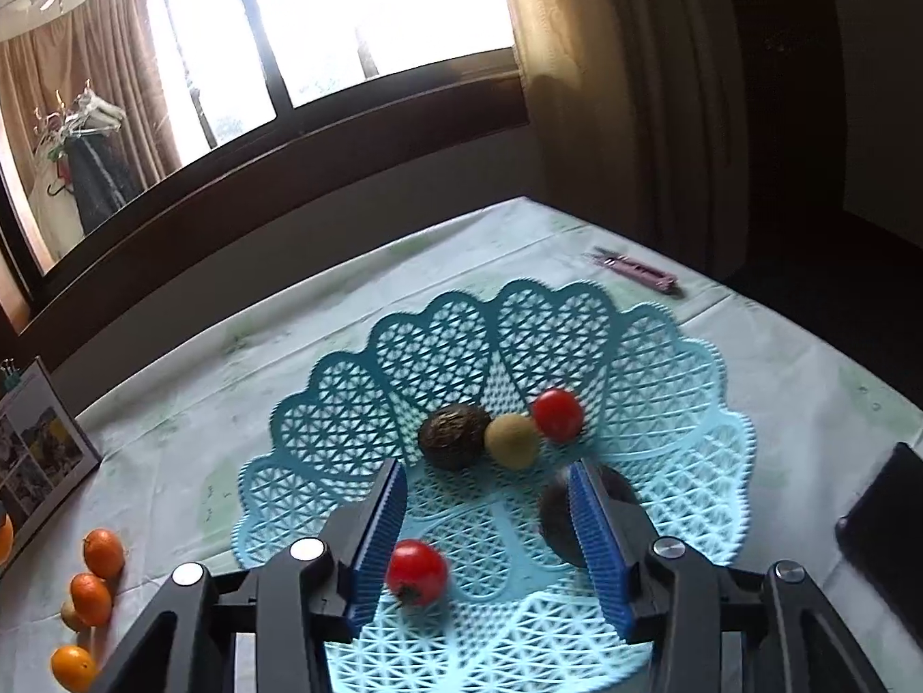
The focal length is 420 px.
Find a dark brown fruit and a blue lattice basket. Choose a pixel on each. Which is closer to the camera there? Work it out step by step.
Dark brown fruit: pixel (453, 433), depth: about 20.3 cm
Blue lattice basket: pixel (517, 639), depth: about 13.0 cm
Comparison: 13.0 < 20.3
Closer to the camera: blue lattice basket
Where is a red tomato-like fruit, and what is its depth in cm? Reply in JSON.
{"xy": [419, 568], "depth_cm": 14.9}
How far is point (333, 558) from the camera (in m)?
0.075
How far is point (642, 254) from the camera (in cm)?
34.4
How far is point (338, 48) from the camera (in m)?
0.615
